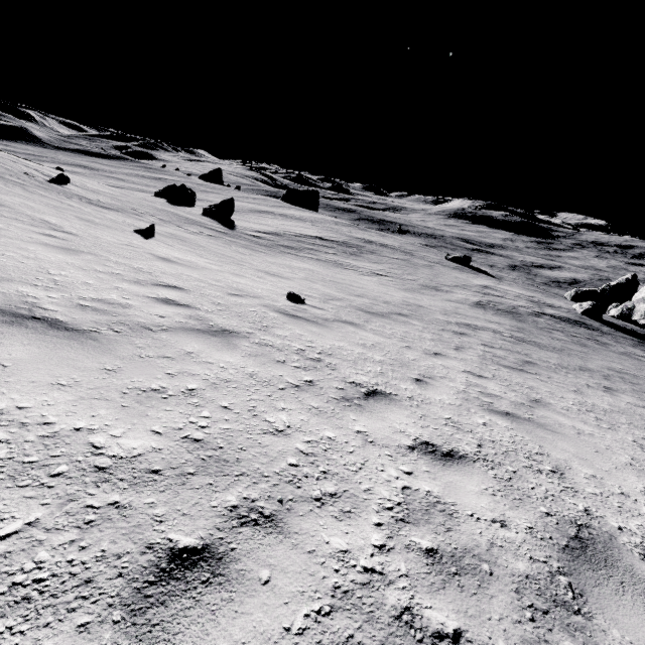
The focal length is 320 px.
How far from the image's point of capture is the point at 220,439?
86.5 inches

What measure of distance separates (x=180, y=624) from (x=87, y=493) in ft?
2.44

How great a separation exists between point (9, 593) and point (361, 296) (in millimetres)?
12400

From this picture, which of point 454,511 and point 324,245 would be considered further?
point 324,245

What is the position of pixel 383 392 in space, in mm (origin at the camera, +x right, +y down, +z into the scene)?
(767, 881, 4059)

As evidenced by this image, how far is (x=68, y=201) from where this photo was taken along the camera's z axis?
519 inches

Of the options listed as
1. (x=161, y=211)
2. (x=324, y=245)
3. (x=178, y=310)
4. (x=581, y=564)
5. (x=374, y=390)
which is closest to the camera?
(x=581, y=564)

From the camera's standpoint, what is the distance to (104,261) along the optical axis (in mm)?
6035

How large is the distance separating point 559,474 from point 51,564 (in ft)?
13.7

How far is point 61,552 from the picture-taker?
1.24 m

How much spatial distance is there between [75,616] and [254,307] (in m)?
5.33

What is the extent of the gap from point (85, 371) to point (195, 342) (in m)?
1.32

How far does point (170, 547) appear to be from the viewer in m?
1.39

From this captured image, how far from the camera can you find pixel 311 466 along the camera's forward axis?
226cm

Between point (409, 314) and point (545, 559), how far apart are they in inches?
401

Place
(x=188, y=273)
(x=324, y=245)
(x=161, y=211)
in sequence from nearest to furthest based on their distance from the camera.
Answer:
(x=188, y=273), (x=161, y=211), (x=324, y=245)

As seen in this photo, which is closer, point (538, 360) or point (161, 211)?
point (538, 360)

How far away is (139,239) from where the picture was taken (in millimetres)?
10320

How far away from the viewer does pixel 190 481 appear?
1770mm

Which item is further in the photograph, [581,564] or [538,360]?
[538,360]

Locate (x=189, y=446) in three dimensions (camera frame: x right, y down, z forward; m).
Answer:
(-0.83, 0.78, 2.03)

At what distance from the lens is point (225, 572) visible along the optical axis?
137cm

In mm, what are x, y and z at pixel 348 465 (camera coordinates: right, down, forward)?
(192, 1064, 2406)
